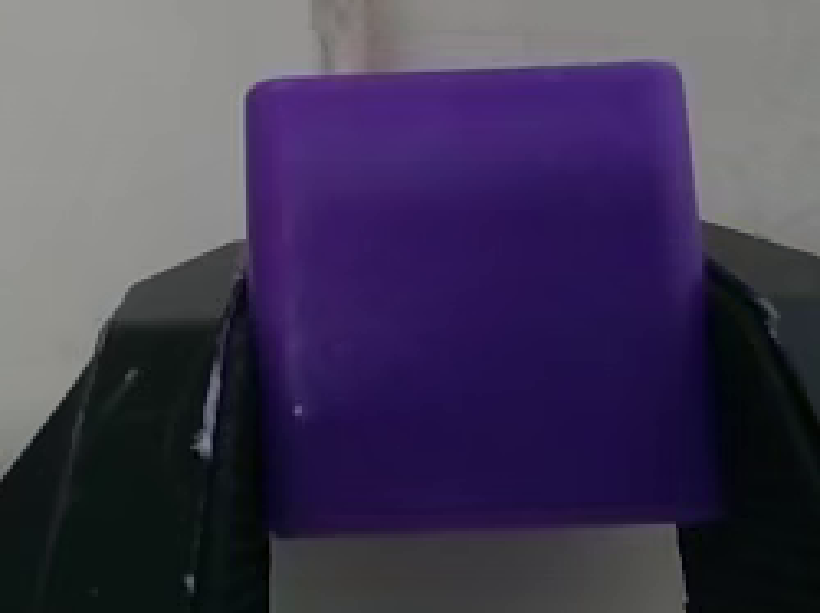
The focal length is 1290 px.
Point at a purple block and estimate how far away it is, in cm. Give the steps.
Location: (473, 290)
Edge pixels: (470, 72), (489, 528)
Apparent size = √((489 - 470)² + (528 - 72)²) = 456 px
Real size ≈ 2.8 cm
Depth = focal length × real size / apparent size = 1290 × 2.8 / 456 = 7.9 cm
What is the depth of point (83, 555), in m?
0.06
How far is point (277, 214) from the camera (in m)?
0.08
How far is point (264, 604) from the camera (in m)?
0.08
